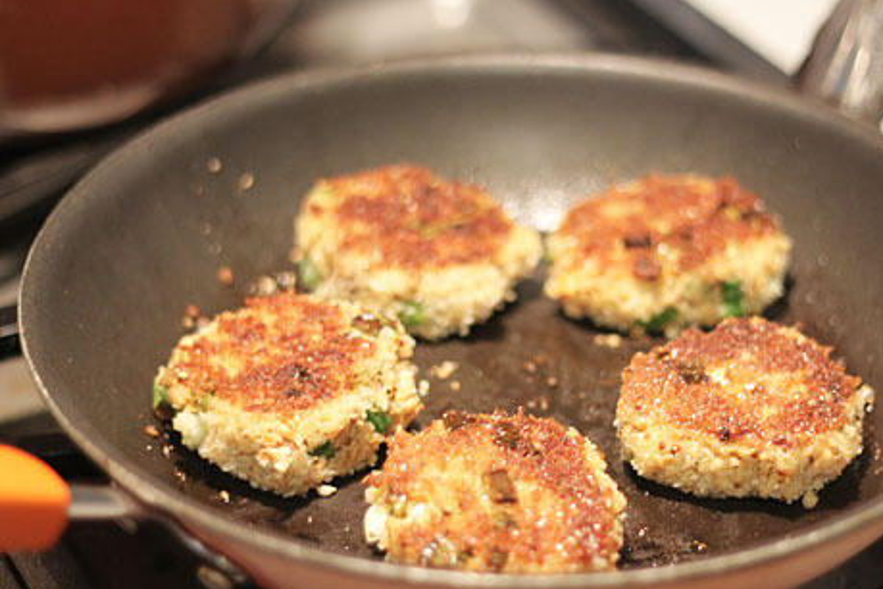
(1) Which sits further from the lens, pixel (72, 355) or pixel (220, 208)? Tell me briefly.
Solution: My answer is pixel (220, 208).
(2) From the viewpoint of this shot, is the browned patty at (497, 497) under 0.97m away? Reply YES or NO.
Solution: YES.
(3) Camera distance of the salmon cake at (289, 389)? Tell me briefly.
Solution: Roughly 0.46m from the viewpoint.
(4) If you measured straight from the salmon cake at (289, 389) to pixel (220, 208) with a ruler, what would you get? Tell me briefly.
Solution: Approximately 0.10m.
